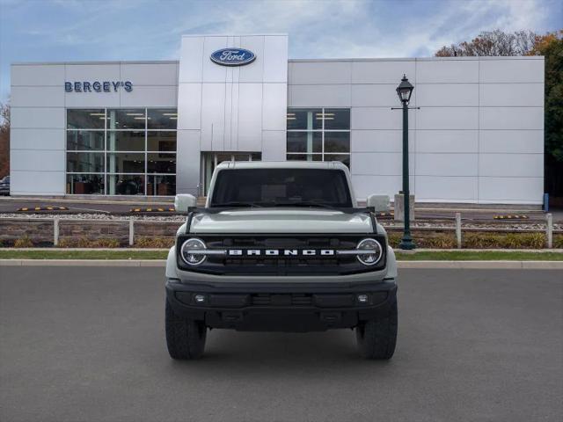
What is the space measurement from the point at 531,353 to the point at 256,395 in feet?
9.64

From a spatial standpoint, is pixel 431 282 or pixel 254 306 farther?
pixel 431 282

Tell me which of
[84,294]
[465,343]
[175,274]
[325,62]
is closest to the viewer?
[175,274]

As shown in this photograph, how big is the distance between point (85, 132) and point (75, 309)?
2692 cm

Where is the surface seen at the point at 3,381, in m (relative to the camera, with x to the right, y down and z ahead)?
(-2.34, 1.44, 4.52)

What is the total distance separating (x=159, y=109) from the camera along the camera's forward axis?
31562mm

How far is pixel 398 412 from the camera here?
3852mm

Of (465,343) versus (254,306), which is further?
(465,343)

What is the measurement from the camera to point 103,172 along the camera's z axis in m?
32.2

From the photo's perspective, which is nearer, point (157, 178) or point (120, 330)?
point (120, 330)

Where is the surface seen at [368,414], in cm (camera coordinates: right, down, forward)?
(62, 145, 382)

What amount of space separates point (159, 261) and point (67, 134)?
23164 millimetres

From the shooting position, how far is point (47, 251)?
13.7 meters

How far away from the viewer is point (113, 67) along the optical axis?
31344 millimetres

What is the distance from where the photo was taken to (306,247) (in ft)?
14.6

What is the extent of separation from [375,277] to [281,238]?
84 centimetres

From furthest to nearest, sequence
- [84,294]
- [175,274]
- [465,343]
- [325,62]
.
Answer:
[325,62] > [84,294] > [465,343] > [175,274]

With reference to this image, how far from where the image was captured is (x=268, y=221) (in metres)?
4.63

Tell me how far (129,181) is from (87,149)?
3313 mm

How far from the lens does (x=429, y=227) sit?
1596cm

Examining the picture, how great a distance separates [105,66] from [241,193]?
2863 centimetres

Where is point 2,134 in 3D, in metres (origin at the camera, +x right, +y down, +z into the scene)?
(-40.37, -11.00, 77.69)

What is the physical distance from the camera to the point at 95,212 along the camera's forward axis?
20.8 meters
